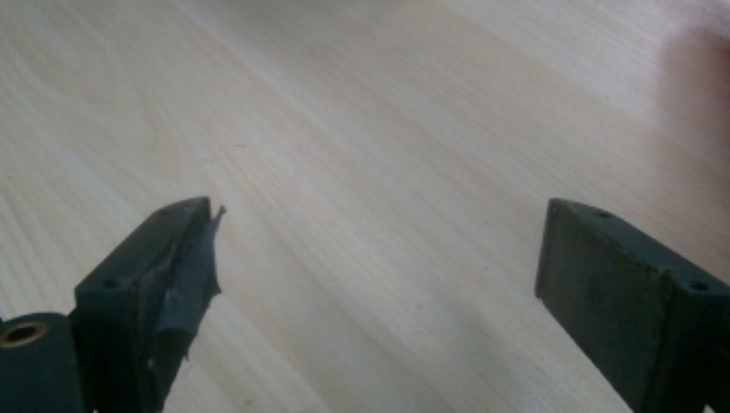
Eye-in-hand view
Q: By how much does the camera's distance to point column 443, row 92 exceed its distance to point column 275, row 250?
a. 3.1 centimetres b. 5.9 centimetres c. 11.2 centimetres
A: a. 3.1 centimetres
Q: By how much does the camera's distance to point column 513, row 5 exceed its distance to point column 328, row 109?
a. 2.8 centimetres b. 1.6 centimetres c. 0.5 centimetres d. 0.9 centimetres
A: a. 2.8 centimetres
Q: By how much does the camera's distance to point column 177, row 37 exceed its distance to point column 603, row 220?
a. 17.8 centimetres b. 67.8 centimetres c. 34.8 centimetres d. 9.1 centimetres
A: d. 9.1 centimetres
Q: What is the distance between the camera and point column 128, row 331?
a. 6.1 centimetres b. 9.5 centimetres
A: a. 6.1 centimetres
